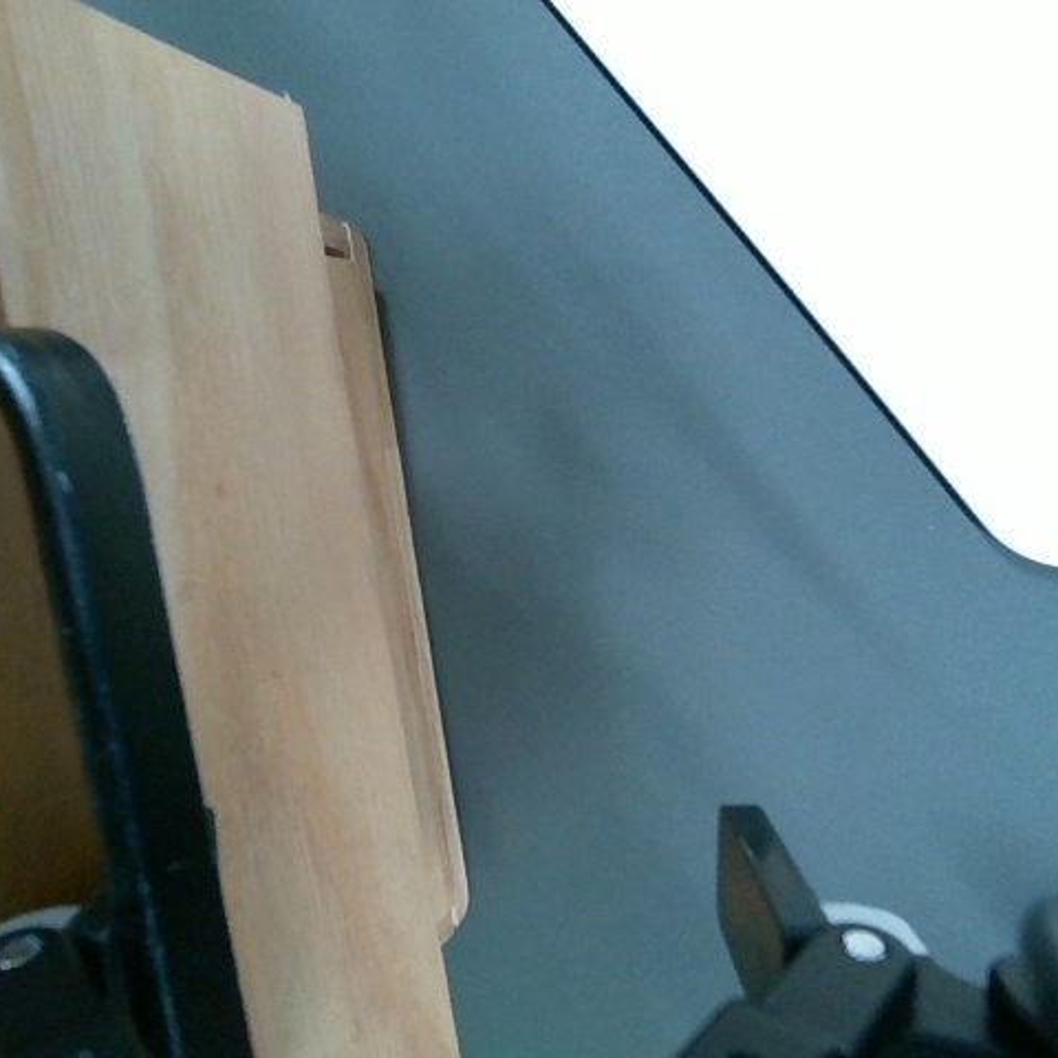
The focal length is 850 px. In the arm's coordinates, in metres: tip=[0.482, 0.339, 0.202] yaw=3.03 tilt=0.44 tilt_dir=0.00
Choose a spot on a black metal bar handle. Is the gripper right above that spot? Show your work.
Black metal bar handle: at (95, 662)
Spot straight below the gripper: (715, 570)
Error right in the picture: about -0.013 m
Error up in the picture: about 0.048 m (measured in the arm's xy plane; from this camera angle, the point appears below the landing spot)
Picture right, in the arm's axes = (cos(yaw), sin(yaw)) = (cos(3.03), sin(3.03)) = (-0.994, 0.111)
Picture up, in the arm's axes = (-sin(yaw), cos(yaw)) = (-0.111, -0.994)
Move = error right * picture right + error up * picture up = -0.013 * (-0.994, 0.111) + 0.048 * (-0.111, -0.994) = (0.008, -0.049) m
Target = tip + move = (0.482, 0.339) + (0.008, -0.049) = (0.490, 0.290) m
Length of the move = sqrt(0.008^2 + (-0.049)^2) = 0.050 m
Lined up (within 0.02 m)? 0.050 >= 0.02, so no
